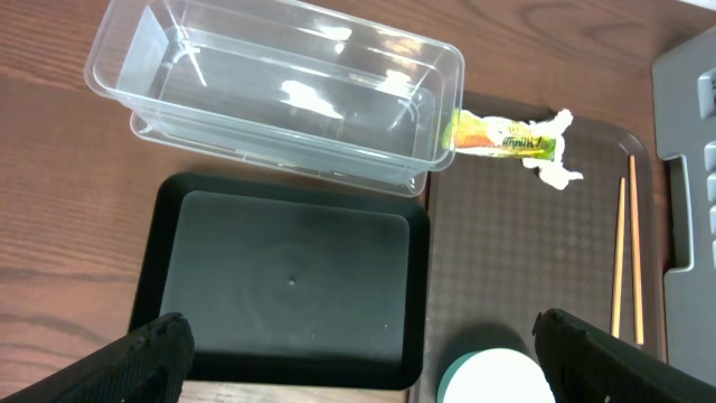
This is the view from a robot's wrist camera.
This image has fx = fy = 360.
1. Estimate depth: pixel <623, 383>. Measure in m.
Approximately 0.065 m.
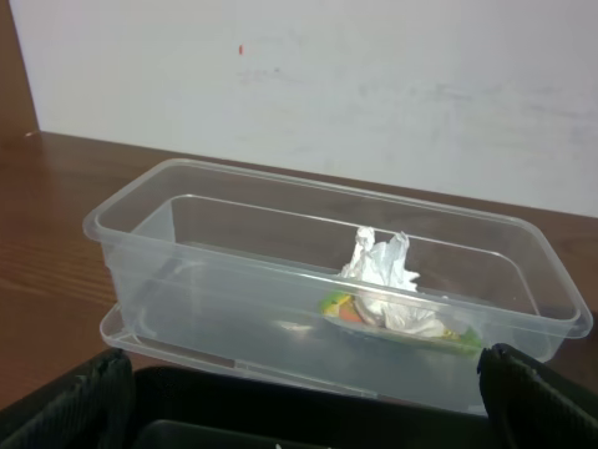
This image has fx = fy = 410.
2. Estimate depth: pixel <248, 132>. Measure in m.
Approximately 0.620 m.
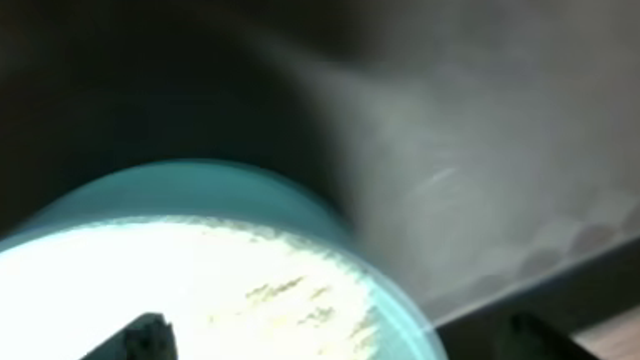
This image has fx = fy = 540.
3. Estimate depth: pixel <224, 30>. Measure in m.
Approximately 0.118 m.
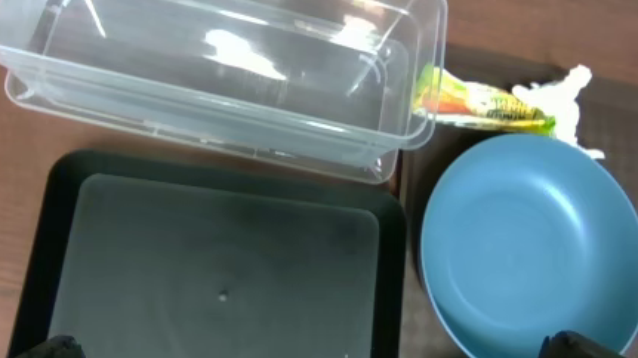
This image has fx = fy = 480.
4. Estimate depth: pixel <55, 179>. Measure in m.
Approximately 0.365 m.
